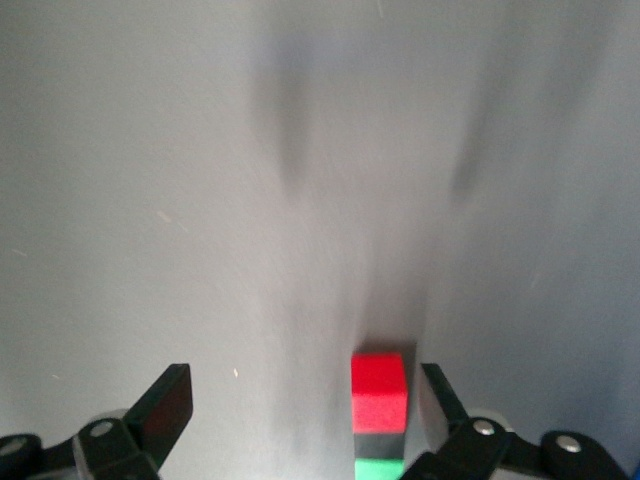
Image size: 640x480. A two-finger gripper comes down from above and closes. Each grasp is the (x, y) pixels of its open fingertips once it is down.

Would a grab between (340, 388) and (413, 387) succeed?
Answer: Yes

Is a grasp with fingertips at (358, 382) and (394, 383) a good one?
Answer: No

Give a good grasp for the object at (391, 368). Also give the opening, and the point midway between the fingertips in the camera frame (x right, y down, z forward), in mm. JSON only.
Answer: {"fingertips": [[336, 382], [417, 380]], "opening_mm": 56, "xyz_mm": [38, 98, 271]}

